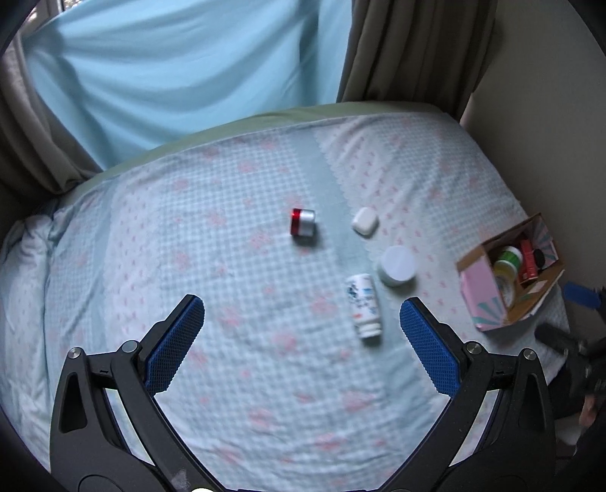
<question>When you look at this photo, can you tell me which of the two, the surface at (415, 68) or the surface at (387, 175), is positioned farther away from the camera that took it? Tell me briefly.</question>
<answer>I think the surface at (415, 68).</answer>
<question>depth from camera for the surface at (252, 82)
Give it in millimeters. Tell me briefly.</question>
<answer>About 734 millimeters from the camera.</answer>
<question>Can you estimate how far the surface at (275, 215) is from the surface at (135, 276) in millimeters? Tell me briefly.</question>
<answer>Roughly 345 millimeters.</answer>
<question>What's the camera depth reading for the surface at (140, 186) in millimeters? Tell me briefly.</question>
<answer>The depth is 522 millimeters.</answer>
